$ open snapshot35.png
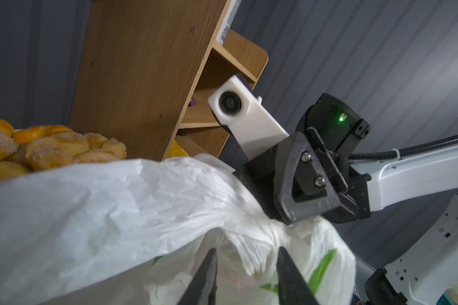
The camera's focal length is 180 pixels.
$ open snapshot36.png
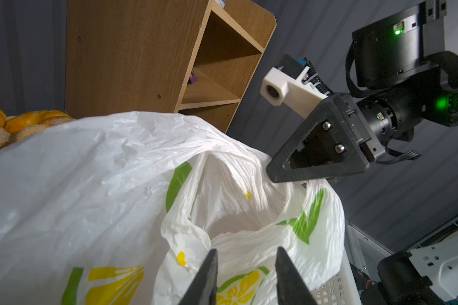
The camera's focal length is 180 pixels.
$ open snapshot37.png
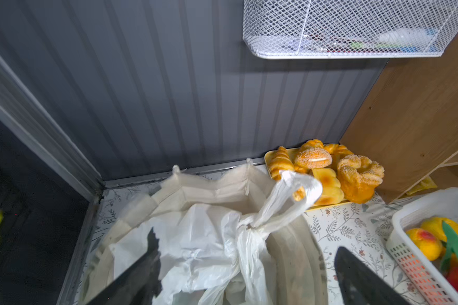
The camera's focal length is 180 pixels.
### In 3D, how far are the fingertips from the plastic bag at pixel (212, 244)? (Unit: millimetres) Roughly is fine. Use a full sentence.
The separation between the fingertips and the plastic bag at pixel (212, 244) measures 168 millimeters.

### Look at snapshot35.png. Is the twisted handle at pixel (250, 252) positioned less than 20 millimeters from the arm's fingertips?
yes

